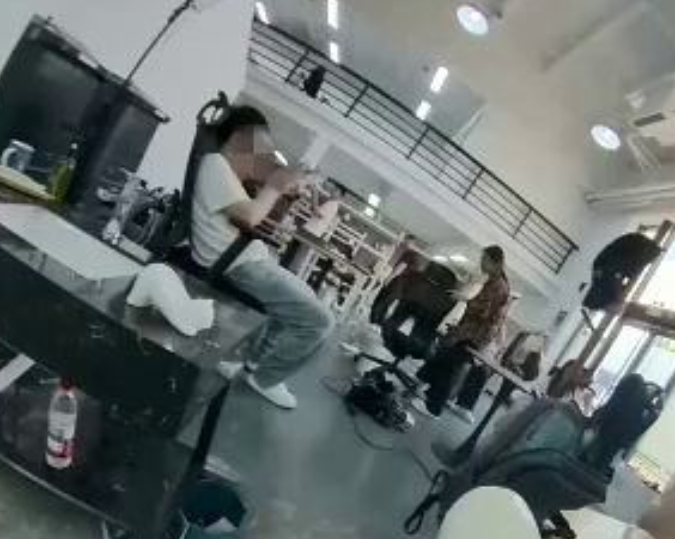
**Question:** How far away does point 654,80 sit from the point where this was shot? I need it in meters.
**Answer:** 4.051 meters

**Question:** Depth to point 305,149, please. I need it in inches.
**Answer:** 281.3 inches

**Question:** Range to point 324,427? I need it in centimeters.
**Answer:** 184.9 centimeters

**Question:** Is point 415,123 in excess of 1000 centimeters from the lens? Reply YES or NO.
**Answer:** NO

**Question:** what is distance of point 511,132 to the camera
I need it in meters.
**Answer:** 6.723 meters

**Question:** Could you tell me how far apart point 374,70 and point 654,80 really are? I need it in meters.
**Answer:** 4.858 meters

